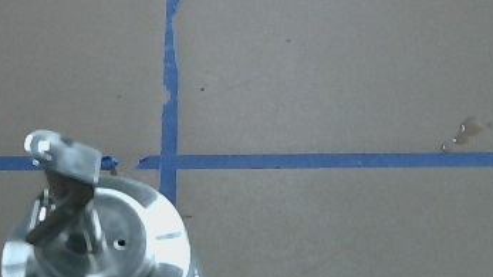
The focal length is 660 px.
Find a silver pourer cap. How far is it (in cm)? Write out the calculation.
Location: (97, 269)
Opposite edges: (10, 238), (193, 274)
Size in the image = √((193 − 10)² + (274 − 238)²) = 187 px
Real size ≈ 5.0 cm
Depth = focal length × real size / size in the image = 660 × 5.0 / 187 = 17.6 cm
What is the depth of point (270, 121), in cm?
41.3
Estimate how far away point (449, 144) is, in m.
0.40
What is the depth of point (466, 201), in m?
0.38
